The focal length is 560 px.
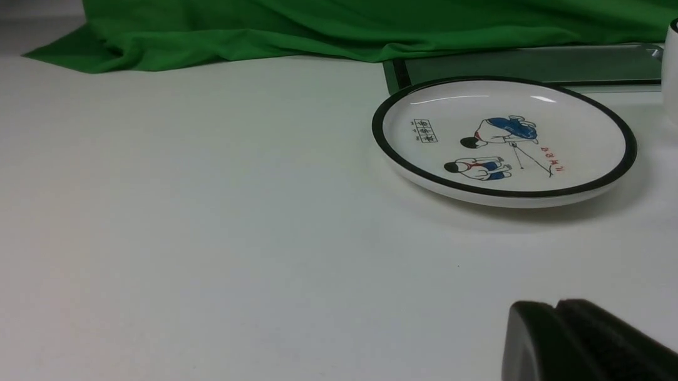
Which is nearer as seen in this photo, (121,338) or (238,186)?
(121,338)

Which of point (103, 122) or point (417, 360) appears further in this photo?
point (103, 122)

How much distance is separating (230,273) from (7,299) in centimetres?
12.2

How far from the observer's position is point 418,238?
35.3cm

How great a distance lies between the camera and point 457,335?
0.944 feet

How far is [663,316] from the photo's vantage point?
29.7cm

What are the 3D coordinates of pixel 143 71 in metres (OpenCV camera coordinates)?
(-0.202, -0.123, 0.586)

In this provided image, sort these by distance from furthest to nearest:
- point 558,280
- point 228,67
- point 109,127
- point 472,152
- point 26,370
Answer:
point 228,67 > point 109,127 > point 472,152 > point 558,280 > point 26,370

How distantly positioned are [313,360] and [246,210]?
13.6 cm

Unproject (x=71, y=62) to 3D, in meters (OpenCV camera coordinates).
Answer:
(-0.282, -0.135, 0.599)

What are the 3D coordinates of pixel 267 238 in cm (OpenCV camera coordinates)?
(-4.5, 3.0, 35.6)

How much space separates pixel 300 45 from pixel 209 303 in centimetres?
36.7

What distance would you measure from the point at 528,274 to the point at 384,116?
176 millimetres

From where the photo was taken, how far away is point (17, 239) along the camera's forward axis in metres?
0.358

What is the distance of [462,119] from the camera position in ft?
1.540

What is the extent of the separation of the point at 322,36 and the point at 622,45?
1.056 feet

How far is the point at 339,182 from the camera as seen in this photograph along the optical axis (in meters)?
0.407

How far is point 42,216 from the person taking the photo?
0.378m

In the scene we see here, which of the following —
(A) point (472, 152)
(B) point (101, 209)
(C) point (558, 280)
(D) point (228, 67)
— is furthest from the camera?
(D) point (228, 67)

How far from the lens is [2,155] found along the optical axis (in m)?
0.446

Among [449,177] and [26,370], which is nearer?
[26,370]

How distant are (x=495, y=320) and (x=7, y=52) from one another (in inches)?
24.02

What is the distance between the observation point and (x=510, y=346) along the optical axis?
0.114m
